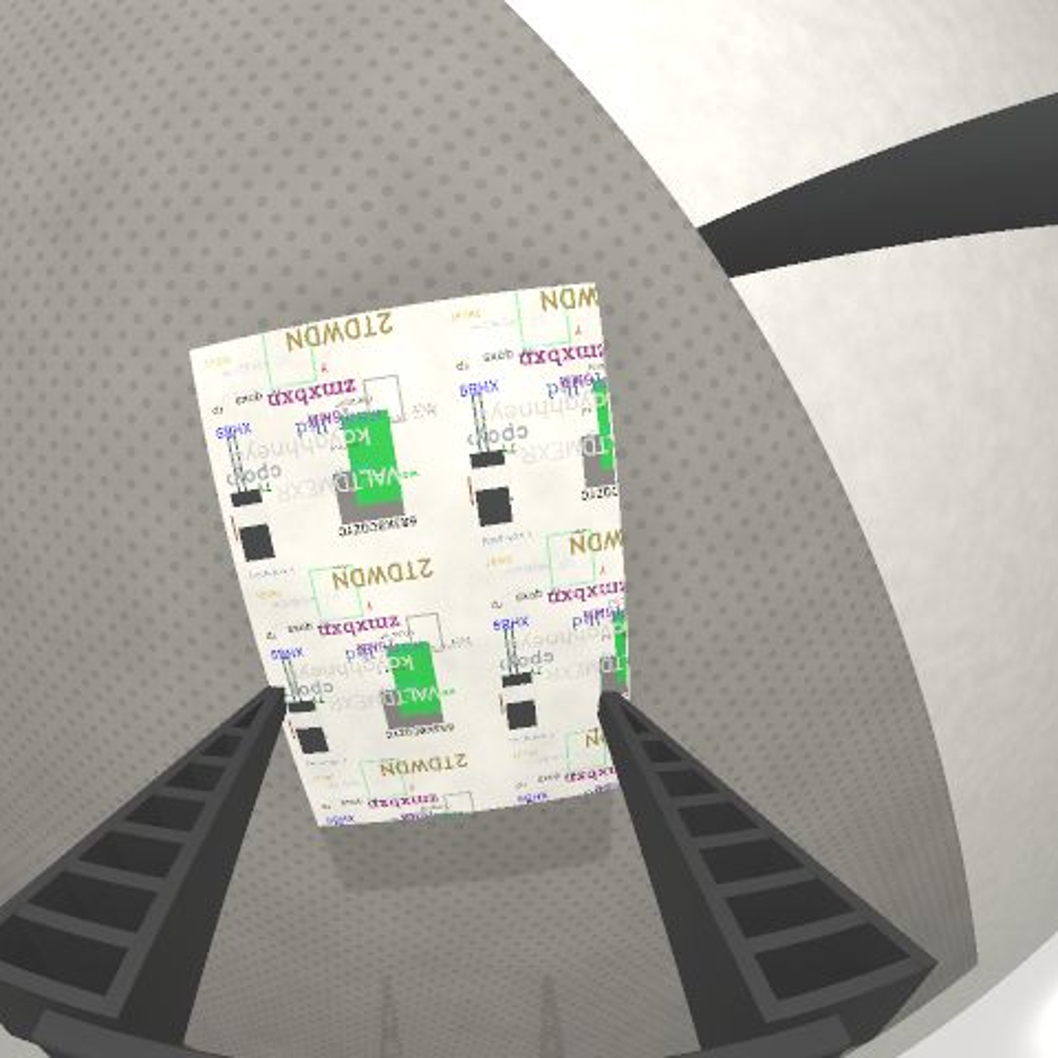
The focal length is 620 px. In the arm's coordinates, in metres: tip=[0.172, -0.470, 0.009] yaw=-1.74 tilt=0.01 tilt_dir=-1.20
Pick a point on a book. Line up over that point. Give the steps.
Book: at (428, 547)
Spot straight below the gripper: (441, 592)
Offset right in the picture ~ -0.004 m
Offset up in the picture ~ 0.018 m
Picture right, in the arm's axes = (cos(yaw), sin(yaw)) = (cos(-1.74), sin(-1.74)) = (-0.168, -0.986)
Picture up, in the arm's axes = (-sin(yaw), cos(yaw)) = (0.986, -0.168)
Move = offset right * picture right + offset up * picture up = -0.004 * (-0.168, -0.986) + 0.018 * (0.986, -0.168) = (0.018, 0.001) m
Target = tip + move = (0.172, -0.470) + (0.018, 0.001) = (0.190, -0.469) m
Length of the move = sqrt(0.018**2 + 0.001**2) = 0.018 m
Lined up to begin with (within 0.02 m)? 0.018 < 0.02, so yes
